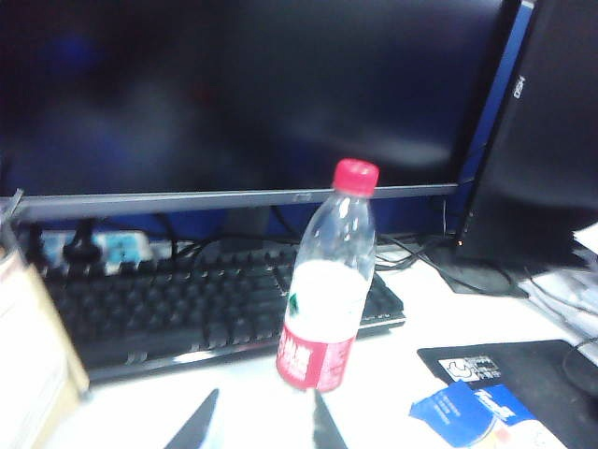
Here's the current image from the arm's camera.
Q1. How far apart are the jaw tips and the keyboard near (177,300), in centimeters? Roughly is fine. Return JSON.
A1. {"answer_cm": 35}

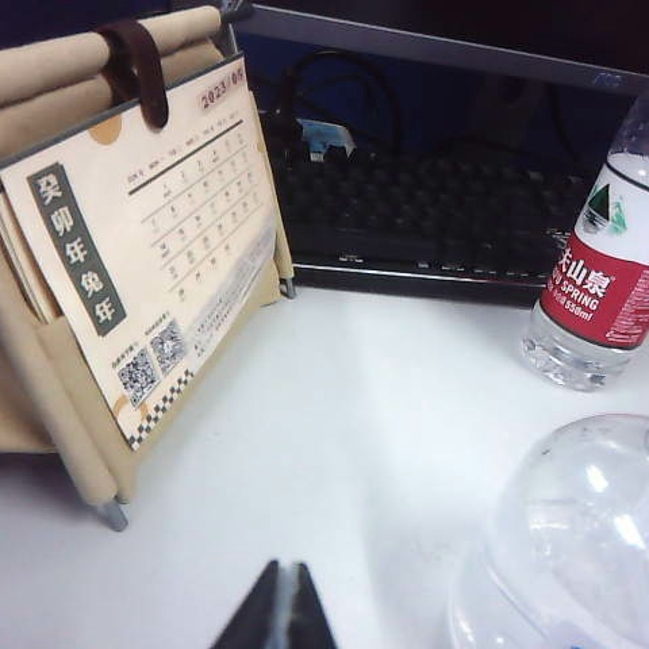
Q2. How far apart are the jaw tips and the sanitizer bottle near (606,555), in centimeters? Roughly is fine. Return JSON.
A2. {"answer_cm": 12}

